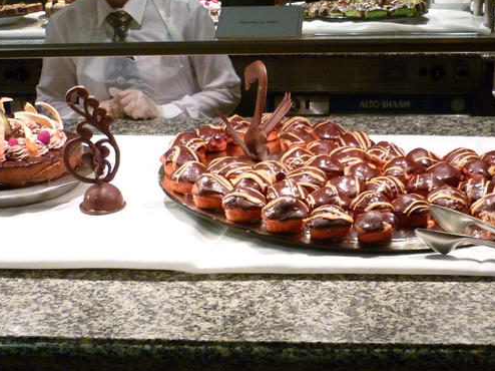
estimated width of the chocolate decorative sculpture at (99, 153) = 0.10 meters.
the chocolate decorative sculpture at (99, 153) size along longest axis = 0.22 meters.
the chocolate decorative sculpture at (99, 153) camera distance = 1.89 meters.
